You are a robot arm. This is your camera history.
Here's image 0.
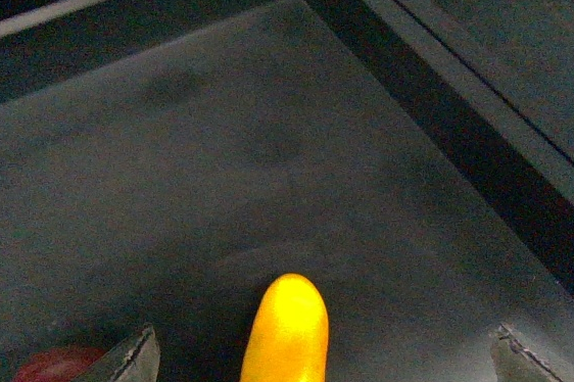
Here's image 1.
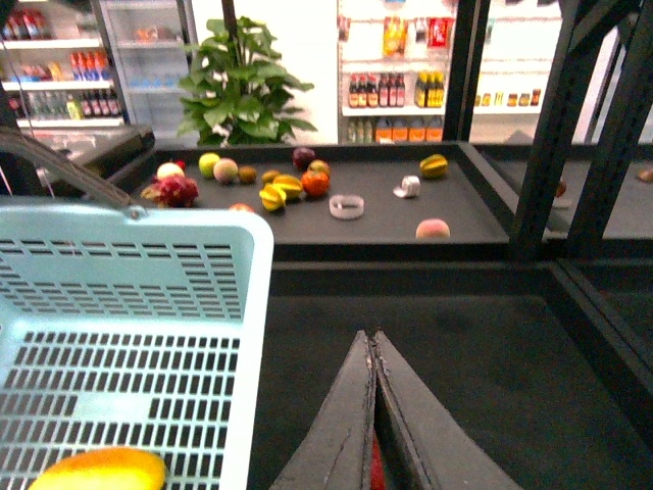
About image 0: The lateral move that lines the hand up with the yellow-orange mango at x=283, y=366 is 8 mm to the left.
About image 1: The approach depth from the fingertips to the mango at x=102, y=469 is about 151 mm.
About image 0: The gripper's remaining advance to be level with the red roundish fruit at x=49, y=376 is 106 mm.
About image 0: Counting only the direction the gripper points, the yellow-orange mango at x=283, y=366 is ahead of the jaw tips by 107 mm.
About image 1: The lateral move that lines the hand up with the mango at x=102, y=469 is 223 mm to the left.
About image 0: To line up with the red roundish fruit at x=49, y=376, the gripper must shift left.
